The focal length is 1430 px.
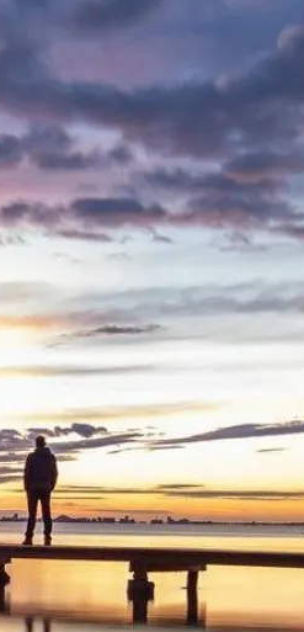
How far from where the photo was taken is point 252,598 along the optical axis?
36136 millimetres

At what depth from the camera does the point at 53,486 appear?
29.2 metres

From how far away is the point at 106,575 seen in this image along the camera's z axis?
49.5 metres

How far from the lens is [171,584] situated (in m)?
41.3

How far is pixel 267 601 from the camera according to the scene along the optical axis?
114 ft

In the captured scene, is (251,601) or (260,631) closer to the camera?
(260,631)

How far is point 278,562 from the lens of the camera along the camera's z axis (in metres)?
27.1

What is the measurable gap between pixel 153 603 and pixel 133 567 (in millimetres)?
2863

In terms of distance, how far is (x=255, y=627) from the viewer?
85.1 feet

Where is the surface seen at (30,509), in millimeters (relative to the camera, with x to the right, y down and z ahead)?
(-2518, 3998, 29486)

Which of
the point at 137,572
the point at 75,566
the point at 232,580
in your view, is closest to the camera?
the point at 137,572

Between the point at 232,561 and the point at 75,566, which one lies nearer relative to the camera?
the point at 232,561

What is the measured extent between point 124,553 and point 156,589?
9342mm

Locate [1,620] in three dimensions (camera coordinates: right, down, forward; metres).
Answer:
(-2.84, 5.75, 26.96)

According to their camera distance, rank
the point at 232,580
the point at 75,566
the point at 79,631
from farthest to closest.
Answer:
the point at 75,566, the point at 232,580, the point at 79,631

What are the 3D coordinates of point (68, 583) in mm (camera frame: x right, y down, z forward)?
(-2532, 8087, 43113)

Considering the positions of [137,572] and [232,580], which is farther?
[232,580]

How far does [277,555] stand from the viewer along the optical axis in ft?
89.7

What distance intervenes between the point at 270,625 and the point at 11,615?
5.22m

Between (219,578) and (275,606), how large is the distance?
16.4 meters

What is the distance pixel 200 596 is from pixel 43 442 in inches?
357

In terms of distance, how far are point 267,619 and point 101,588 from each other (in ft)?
40.2

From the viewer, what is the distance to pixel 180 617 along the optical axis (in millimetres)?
27983
